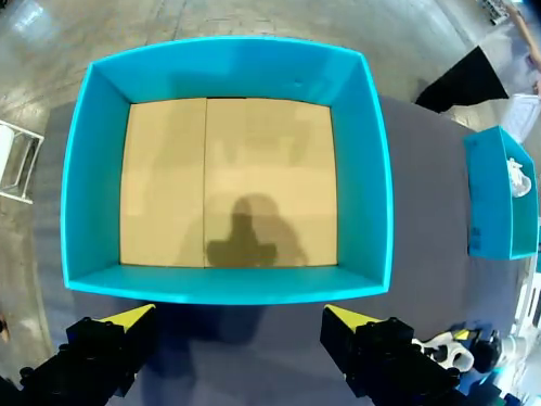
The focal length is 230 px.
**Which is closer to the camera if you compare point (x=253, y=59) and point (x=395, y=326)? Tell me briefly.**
Between point (x=253, y=59) and point (x=395, y=326), the one closer to the camera is point (x=395, y=326).

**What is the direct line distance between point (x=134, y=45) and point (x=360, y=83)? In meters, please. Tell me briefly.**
Point (x=360, y=83) lies at a distance from point (x=134, y=45) of about 1.398 m.

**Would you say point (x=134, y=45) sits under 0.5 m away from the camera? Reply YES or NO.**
NO.

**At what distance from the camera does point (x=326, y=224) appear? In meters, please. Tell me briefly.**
In this image, the depth of point (x=326, y=224) is roughly 0.357 m.

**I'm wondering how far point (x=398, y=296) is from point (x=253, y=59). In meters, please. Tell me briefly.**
The actual distance between point (x=253, y=59) and point (x=398, y=296) is close to 0.469 m.

